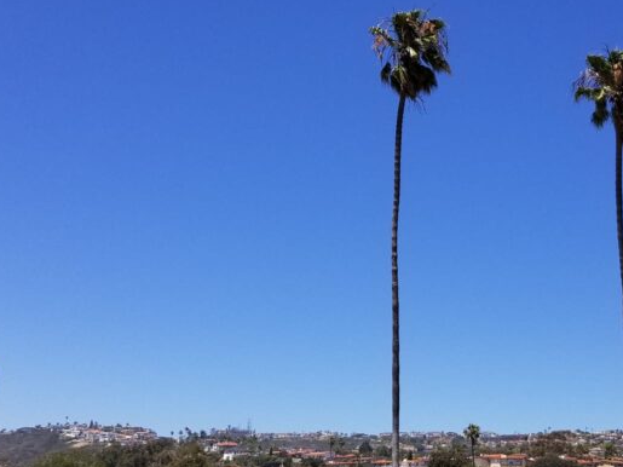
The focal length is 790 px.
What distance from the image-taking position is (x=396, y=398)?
35619 mm

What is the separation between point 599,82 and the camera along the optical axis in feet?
125

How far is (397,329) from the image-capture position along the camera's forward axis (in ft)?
122

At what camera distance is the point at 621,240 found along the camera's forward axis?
127ft

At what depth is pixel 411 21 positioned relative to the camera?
3779 cm

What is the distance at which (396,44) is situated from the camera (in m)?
38.0

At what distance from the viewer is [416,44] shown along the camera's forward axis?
124 feet

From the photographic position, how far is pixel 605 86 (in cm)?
3779

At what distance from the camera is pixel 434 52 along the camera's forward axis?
38.1m
